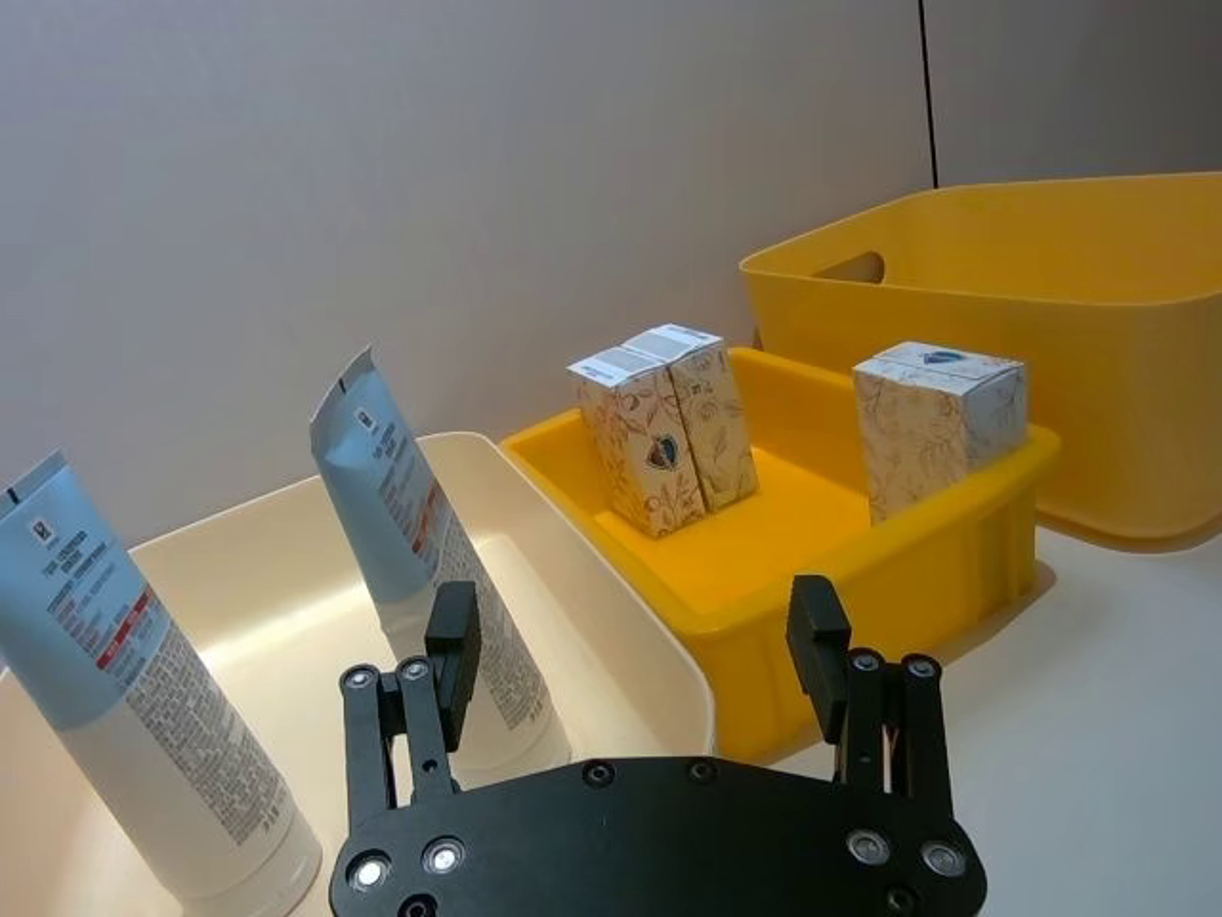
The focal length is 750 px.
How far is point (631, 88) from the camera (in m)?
0.465
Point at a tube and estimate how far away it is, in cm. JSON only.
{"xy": [96, 648], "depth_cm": 22.3}
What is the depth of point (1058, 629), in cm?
30.3
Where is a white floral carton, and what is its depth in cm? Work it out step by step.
Position in the image: (940, 409)
Edges: (862, 436), (1026, 414)
Size in the image = sqrt((1026 - 862)**2 + (436 - 414)**2) = 165 px
Actual size ~ 6.6 cm
Distance from the camera = focal length * actual size / size in the image = 750 * 6.6 / 165 = 30.0 cm
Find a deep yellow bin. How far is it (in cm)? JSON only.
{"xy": [919, 577], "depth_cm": 28.2}
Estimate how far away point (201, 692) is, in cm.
25.8
